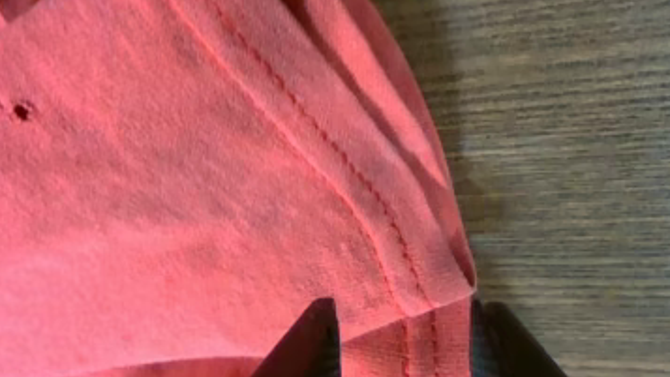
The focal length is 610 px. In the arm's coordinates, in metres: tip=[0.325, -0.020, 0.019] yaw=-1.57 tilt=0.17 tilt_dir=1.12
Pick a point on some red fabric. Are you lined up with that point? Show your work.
Red fabric: pixel (134, 160)
Spot straight below the gripper: (430, 272)
Error right in the image ≈ -0.052 m
Error up in the image ≈ 0.019 m
Image right, in the arm's axes = (cos(yaw), sin(yaw)) = (cos(-1.57), sin(-1.57)) = (0.001, -1.000)
Image up, in the arm's axes = (-sin(yaw), cos(yaw)) = (1.000, 0.001)
Move = error right * image right + error up * image up = -0.052 * (0.001, -1.000) + 0.019 * (1.000, 0.001) = (0.019, 0.052) m
Target = tip + move = (0.325, -0.020) + (0.019, 0.052) = (0.344, 0.032) m
Length of the move = sqrt(0.019^2 + 0.052^2) = 0.055 m
Lined up (within 0.02 m)? 0.055 >= 0.02, so no
